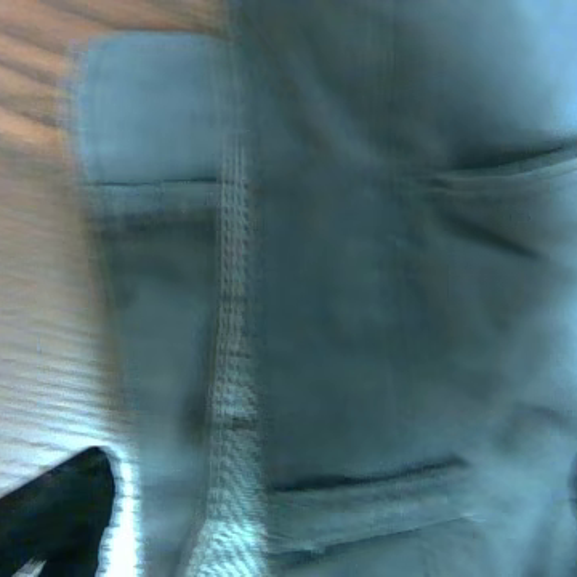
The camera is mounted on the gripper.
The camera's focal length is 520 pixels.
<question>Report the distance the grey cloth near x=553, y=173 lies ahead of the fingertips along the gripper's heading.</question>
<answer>approx. 10.5 cm</answer>
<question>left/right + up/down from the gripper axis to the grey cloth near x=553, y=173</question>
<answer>right 7.0 cm; up 3.0 cm</answer>
